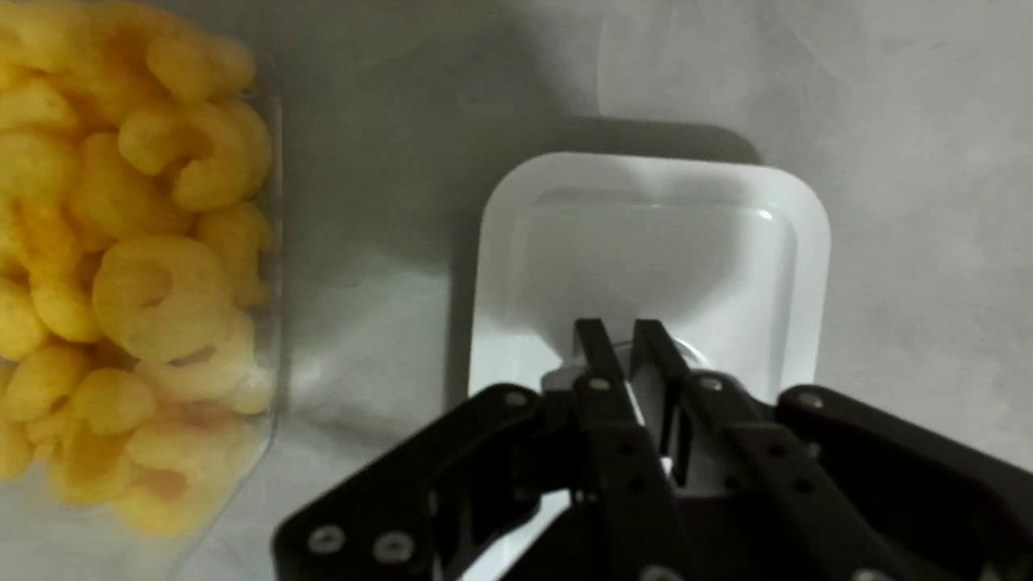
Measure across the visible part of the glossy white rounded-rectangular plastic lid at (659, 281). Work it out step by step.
Actual span ~ 12.2 cm
Edge pixels: (478, 270), (824, 291)
Apparent span = sqrt((824 - 478)**2 + (291 - 270)**2) = 347 px
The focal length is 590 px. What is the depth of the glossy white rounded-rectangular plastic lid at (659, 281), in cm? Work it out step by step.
Depth = focal length * actual span / apparent span = 590 * 12.2 / 347 = 20.7 cm
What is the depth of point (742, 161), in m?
0.204
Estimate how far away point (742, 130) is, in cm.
20.2
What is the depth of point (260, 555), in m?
0.232
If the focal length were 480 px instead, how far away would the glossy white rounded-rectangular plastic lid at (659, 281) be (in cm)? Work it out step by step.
Depth = focal length * actual span / apparent span = 480 * 12.2 / 347 = 16.9 cm
